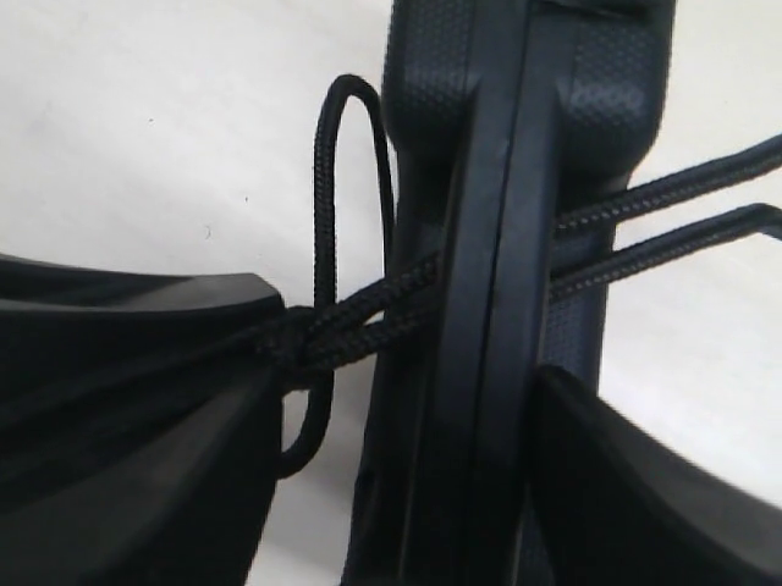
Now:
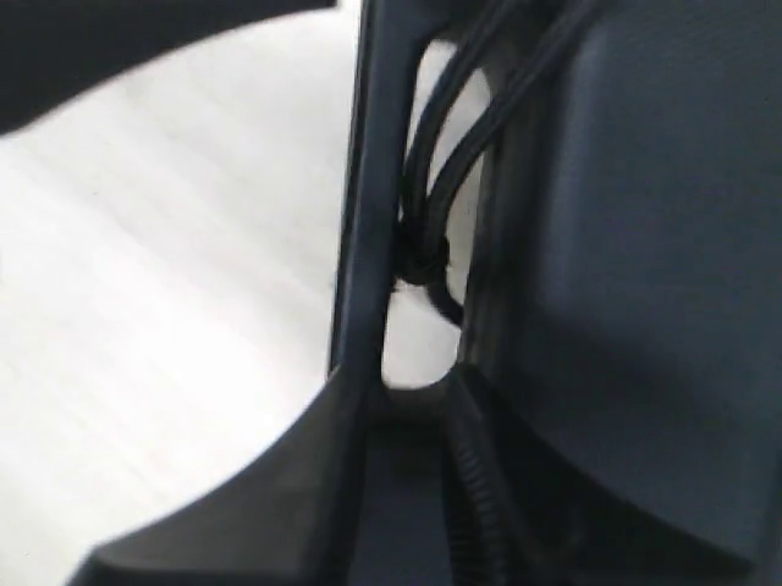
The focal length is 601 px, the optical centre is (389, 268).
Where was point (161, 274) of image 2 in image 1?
out of view
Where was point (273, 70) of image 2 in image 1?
[64, 224]
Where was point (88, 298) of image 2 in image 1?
out of view
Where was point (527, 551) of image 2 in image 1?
on the gripper
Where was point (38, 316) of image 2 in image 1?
out of view
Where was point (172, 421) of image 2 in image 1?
out of view
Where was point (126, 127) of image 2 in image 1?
out of view
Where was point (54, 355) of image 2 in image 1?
out of view
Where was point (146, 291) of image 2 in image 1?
out of view
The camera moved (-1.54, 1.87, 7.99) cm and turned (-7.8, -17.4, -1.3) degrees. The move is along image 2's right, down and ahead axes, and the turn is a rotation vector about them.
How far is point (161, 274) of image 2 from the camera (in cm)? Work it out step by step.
Match in image 1: out of view, so can't triangulate
Depth by eye ≈ 31.6 cm
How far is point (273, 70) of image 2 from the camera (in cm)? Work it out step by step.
Match in image 1: (64, 224)
Lens distortion: small
Without the rotation = (64, 224) rotated by (7.8, 17.4, 1.3) degrees = (270, 144)
Shift in y = 144 - 70 = 74 px
Pixels from centre = 144 - 268 = -124 px
Depth = (focal length * move down - pixels from centre * move ahead) / shift = (601 * 1.87 - (-124) * 7.99) / 74 = (1123.87 - (-990.76)) / 74 = 2114.63 / 74 = 28.6 cm
